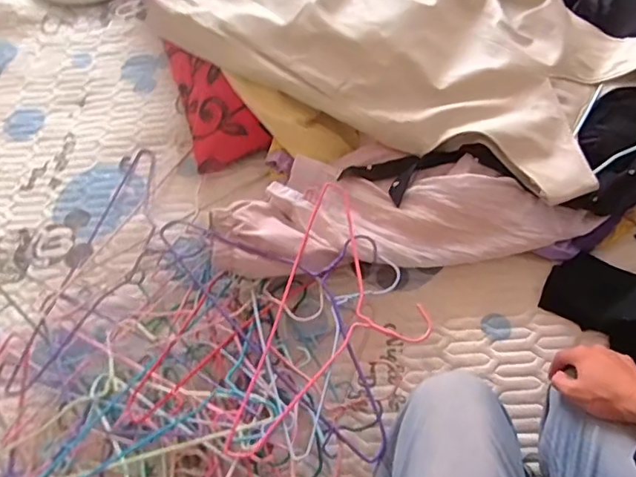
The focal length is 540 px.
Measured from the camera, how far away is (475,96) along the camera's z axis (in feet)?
2.742

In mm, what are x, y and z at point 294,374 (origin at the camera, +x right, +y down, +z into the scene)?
(-26, 183, 741)

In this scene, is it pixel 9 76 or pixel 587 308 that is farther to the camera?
pixel 9 76

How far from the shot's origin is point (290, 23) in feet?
2.894

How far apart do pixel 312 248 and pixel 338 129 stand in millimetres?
239

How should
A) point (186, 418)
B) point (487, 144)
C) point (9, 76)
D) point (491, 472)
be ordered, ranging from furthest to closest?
point (9, 76) → point (487, 144) → point (186, 418) → point (491, 472)

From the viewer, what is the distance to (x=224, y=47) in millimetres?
910

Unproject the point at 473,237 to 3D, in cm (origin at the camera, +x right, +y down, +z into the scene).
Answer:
(23.6, -0.3, 77.8)

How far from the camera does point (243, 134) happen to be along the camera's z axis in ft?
3.033

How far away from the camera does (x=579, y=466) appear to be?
1.858 ft

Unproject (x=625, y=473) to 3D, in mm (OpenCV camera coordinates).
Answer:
(321, 244, 526)

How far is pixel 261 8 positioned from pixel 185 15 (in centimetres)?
12.6

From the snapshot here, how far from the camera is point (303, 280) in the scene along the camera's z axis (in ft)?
2.675

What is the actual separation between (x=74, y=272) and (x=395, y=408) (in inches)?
20.85

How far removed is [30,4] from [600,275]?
1263 mm

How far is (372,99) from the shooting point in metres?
0.846

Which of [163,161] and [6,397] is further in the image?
[163,161]

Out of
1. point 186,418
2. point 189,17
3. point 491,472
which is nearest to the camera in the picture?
point 491,472

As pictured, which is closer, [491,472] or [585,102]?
[491,472]

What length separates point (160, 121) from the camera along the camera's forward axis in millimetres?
1033

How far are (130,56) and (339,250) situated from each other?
65.5 cm

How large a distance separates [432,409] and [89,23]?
106.6cm

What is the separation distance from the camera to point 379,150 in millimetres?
864
